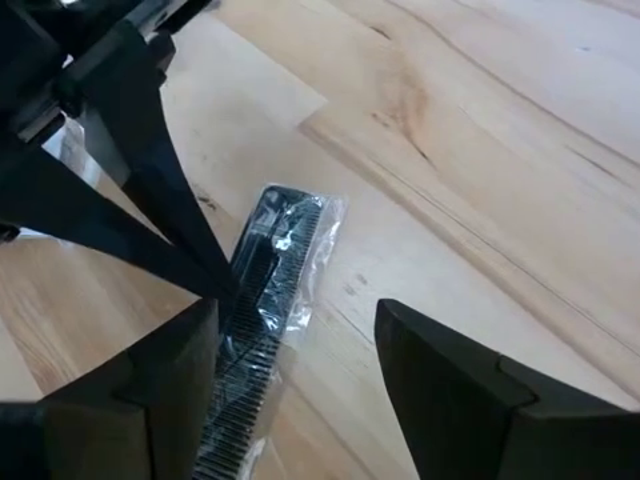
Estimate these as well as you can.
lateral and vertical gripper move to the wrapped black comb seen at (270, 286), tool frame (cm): 1 left, 2 down
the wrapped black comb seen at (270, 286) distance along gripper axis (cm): 6
